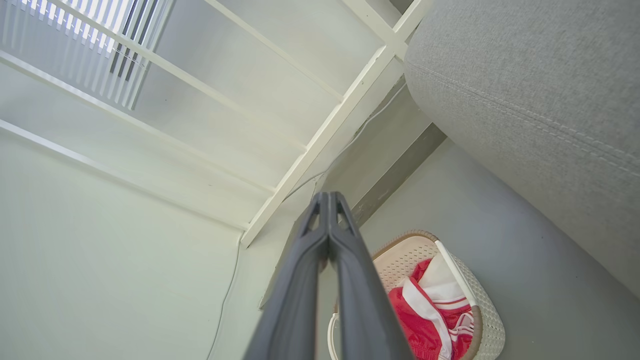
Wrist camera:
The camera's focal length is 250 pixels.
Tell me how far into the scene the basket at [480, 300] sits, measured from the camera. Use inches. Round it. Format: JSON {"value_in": 13}
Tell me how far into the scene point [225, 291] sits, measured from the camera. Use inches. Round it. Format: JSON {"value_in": 36}
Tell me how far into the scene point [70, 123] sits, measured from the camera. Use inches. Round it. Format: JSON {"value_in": 30}
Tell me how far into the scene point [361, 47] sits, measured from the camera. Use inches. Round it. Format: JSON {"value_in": 35}
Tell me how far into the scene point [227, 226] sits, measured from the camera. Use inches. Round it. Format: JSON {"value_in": 37}
